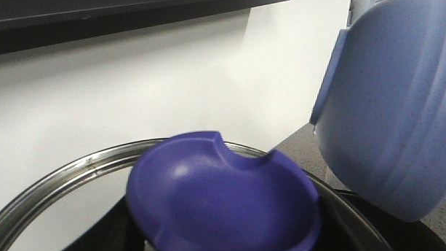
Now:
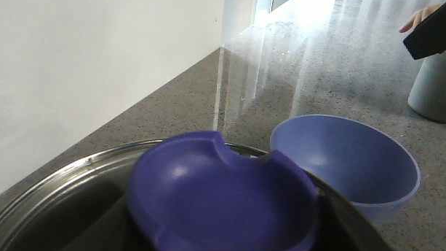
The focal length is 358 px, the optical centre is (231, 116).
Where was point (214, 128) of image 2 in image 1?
[333, 173]
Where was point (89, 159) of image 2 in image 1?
moved
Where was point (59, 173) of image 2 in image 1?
moved
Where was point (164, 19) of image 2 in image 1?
[295, 88]
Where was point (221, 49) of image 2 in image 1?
hidden
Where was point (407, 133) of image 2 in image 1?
out of view
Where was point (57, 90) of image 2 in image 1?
[230, 140]
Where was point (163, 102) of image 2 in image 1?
[291, 150]
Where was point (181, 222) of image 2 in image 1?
on the gripper
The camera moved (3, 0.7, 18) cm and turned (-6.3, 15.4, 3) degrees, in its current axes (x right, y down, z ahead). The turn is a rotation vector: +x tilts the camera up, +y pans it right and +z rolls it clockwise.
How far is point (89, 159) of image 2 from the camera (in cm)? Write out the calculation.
In image 1: it moved, so can't triangulate
Depth by eye ≈ 19.3 cm
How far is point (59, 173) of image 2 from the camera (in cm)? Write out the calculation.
In image 1: it moved, so can't triangulate
Depth by eye ≈ 18.3 cm
